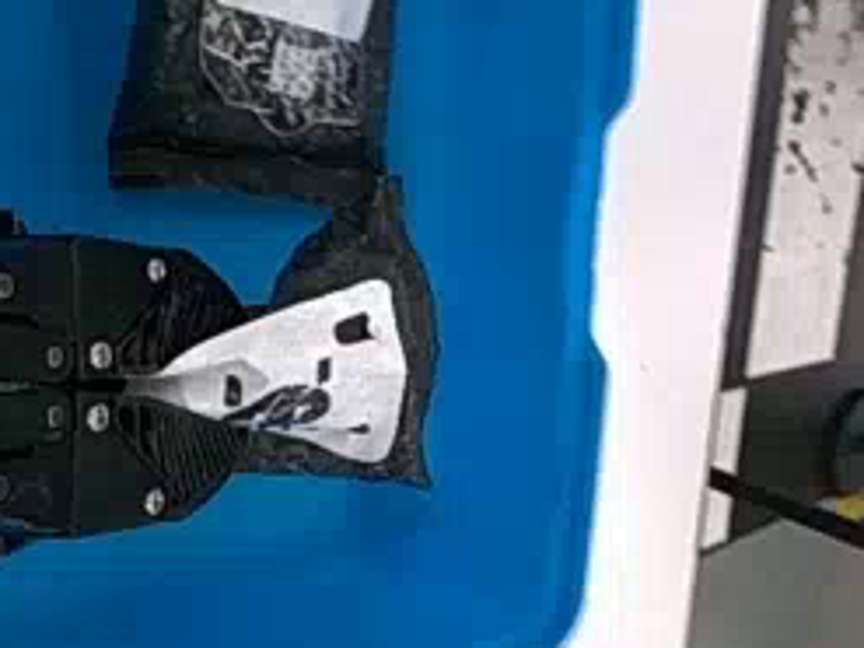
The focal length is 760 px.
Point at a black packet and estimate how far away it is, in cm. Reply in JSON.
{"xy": [253, 113], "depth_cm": 22.1}
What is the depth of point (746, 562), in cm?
206.4
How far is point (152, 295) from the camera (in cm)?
15.2
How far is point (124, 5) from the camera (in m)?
0.219
